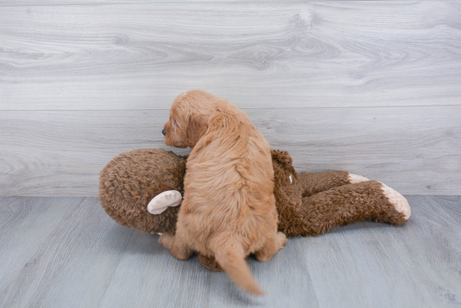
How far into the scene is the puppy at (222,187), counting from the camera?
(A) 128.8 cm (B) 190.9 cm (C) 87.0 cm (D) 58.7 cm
(D) 58.7 cm
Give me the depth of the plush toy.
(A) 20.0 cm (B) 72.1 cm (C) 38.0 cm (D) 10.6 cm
(B) 72.1 cm
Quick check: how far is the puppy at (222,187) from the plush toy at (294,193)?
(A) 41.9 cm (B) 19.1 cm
(B) 19.1 cm
